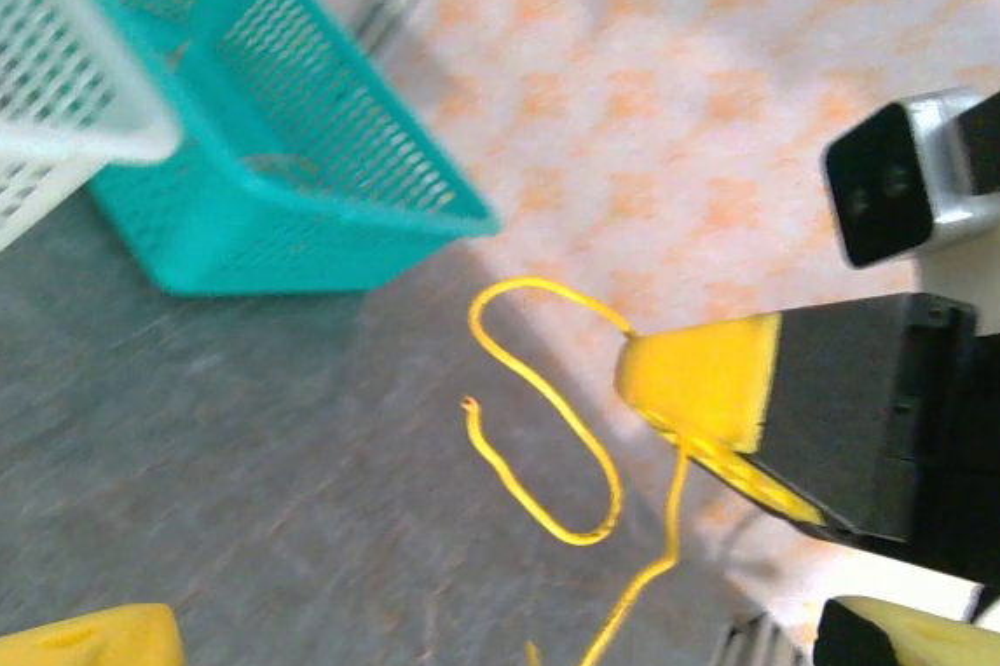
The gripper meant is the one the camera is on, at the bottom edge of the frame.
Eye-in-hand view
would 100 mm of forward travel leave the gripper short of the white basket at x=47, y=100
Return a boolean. True
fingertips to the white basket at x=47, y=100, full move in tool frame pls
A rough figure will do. Left by 8 in; up by 2 in; forward by 10 in.
